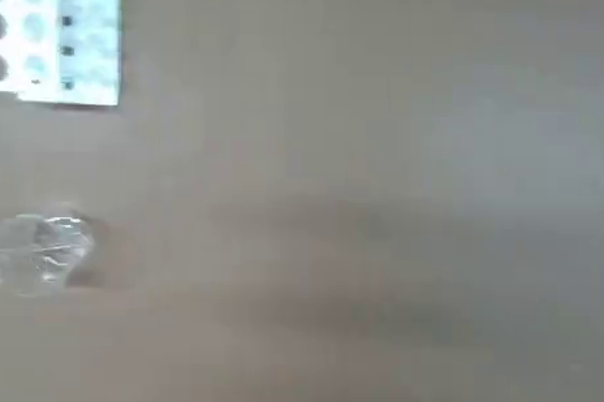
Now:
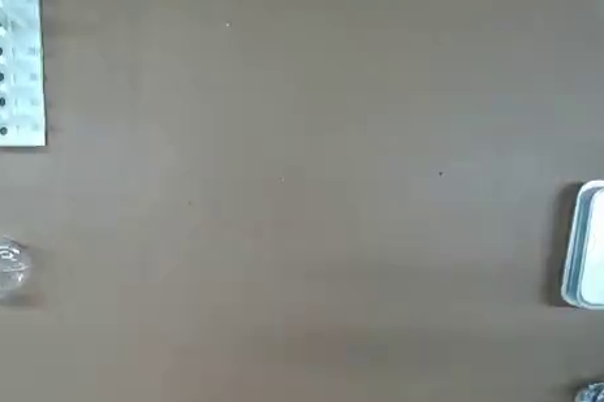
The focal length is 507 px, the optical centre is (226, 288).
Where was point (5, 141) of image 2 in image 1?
[72, 97]
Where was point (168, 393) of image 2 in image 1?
[242, 382]
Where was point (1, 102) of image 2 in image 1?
[69, 51]
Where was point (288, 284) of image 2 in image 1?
[382, 270]
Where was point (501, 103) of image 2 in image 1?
out of view
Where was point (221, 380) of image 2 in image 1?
[301, 371]
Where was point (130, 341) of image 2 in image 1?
[204, 326]
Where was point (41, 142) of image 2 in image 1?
[113, 100]
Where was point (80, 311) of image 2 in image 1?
[150, 292]
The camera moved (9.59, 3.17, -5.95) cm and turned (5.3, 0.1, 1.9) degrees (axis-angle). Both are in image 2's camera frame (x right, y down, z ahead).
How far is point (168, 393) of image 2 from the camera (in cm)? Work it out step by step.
In image 1: (242, 382)
Lens distortion: small
Without the rotation = (242, 382) rotated by (-5.3, -0.1, -1.9) degrees = (245, 431)
Parallax in x = 245 − 168 = 77 px
Pixels from centre = 245 − 226 = 19 px
Depth = (focal length × move right − pixels from centre × move ahead) / parallax = (507 × 9.59 − 19 × (-5.95)) / 77 = (4862.13 − (-113.05)) / 77 = 4975.18 / 77 = 64.6 cm
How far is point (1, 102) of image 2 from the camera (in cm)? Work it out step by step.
In image 1: (69, 51)
Lens distortion: small
Without the rotation = (69, 51) rotated by (-5.3, -0.1, -1.9) degrees = (67, 111)
Parallax in x = 67 − 1 = 66 px
Pixels from centre = 67 − 226 = -159 px
Depth = (focal length × move right − pixels from centre × move ahead) / parallax = (507 × 9.59 − (-159) × (-5.95)) / 66 = (4862.13 − 946.05) / 66 = 3916.08 / 66 = 59.3 cm
